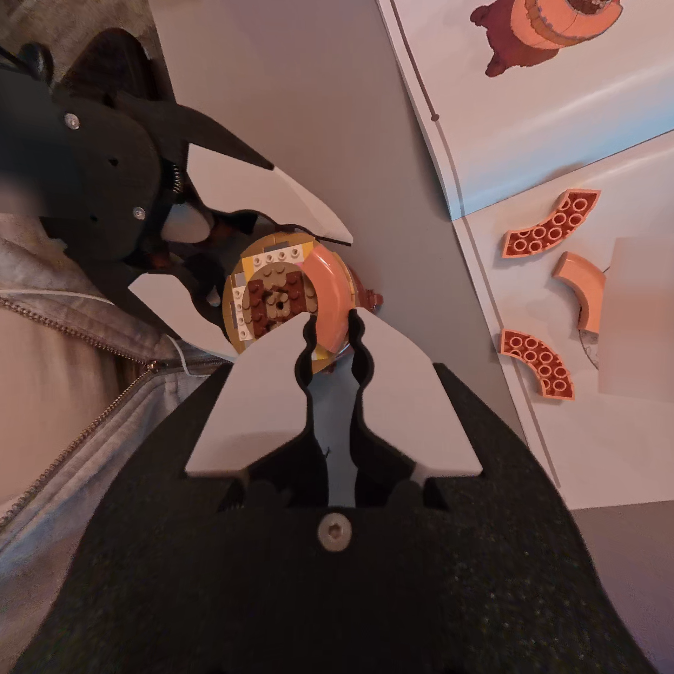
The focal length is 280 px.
Depth to the curved brick at pixel column 328, row 288, please. Measure in cm. -> about 14.1 centimetres
Compared with the spot at pixel column 293, row 97, is the spot at pixel column 86, row 128 closer to the camera? -> yes
Determine whether the assembly at pixel column 228, row 310 is positioned at a distance of less than 9 centimetres from the camera. -> no
Determine whether the spot at pixel column 618, row 53 is positioned at a distance of less than 10 centimetres from the camera. -> no
How far is the spot at pixel column 95, row 105 from me, looking through this camera, in cm? -> about 12.5 centimetres
the camera and the spot at pixel column 125, row 374 more than 34 centimetres apart? -> no
What's the straight distance from the assembly at pixel column 228, row 310 over to the curved brick at pixel column 328, row 288, in cm? -> about 7.0 centimetres
